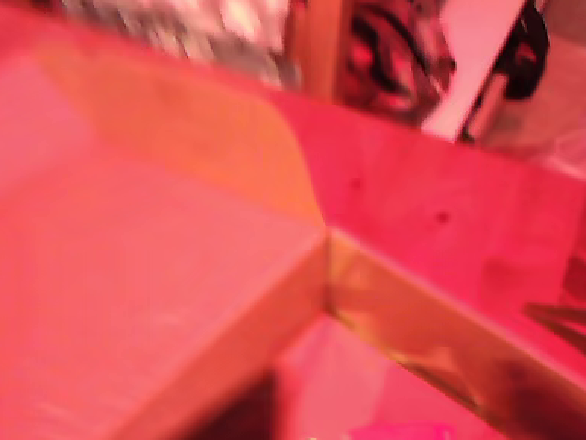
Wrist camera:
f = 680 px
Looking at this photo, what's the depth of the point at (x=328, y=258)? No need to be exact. 14 inches
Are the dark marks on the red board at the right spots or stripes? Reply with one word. Spots
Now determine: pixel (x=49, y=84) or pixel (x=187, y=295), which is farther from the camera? pixel (x=49, y=84)
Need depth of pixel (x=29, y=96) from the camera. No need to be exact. 17 inches
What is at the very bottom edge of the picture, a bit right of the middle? A bright pink patch
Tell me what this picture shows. A blurry, red-tinted close-up shows flat panels and raised edges meeting at a corner, with some cluttered items in the background at the top.
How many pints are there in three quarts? There are six pints in three quarts.
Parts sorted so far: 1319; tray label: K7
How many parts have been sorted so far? 1319 parts
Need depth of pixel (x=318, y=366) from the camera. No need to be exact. 14 inches
